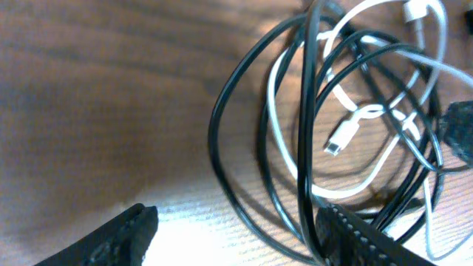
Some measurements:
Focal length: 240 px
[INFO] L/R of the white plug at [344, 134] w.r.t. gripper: right
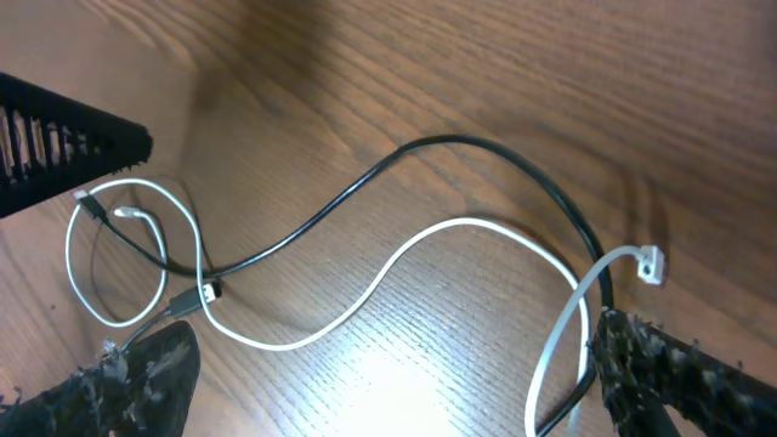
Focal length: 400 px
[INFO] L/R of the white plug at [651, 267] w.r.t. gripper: right
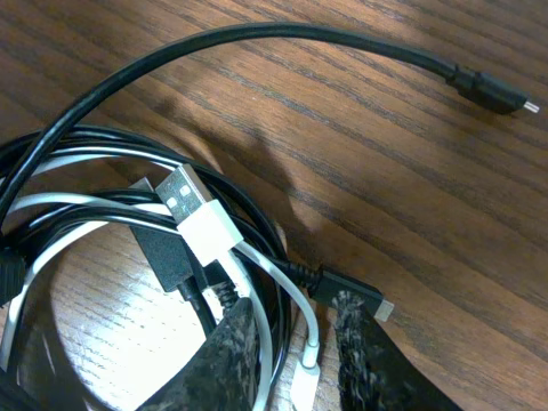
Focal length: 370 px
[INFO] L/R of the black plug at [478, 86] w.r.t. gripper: right
